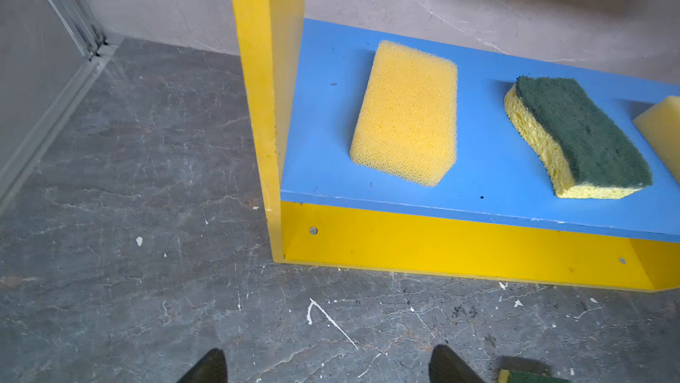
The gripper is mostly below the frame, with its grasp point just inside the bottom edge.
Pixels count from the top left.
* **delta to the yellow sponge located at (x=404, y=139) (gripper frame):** Right 55 millimeters, up 53 millimeters and forward 123 millimeters.
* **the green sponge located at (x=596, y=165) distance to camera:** 196 millimeters.
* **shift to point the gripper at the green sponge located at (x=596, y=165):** Right 206 millimeters and up 33 millimeters.
